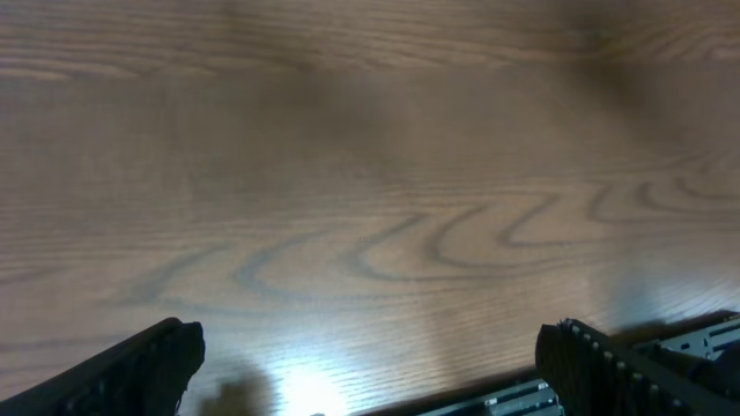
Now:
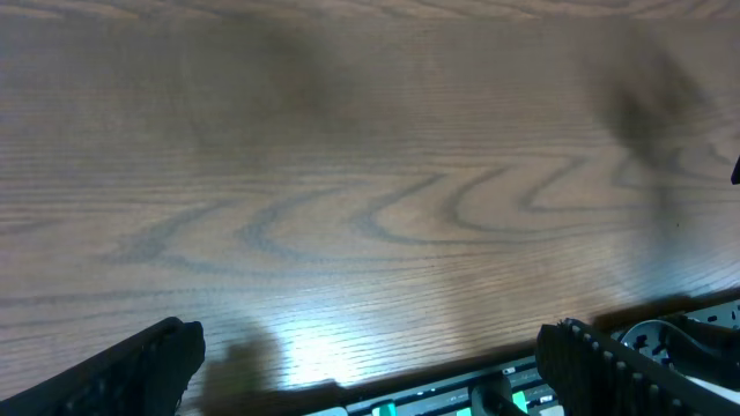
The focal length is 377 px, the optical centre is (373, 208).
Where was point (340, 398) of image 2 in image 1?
out of view
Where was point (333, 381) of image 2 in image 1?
out of view
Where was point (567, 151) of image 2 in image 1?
[542, 189]
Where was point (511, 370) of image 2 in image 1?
[493, 401]
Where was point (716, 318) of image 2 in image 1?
[688, 346]
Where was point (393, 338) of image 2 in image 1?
[380, 372]
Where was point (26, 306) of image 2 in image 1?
[27, 352]
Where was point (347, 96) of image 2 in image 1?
[333, 143]
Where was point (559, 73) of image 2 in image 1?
[533, 115]
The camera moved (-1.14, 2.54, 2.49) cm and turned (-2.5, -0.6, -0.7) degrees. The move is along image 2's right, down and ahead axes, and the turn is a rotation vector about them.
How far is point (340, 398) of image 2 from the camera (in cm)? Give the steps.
In image 1: out of view, so can't triangulate
Depth by eye ≈ 36.6 cm
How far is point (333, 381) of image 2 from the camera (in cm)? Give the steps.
In image 1: out of view, so can't triangulate
Depth by eye ≈ 36.6 cm
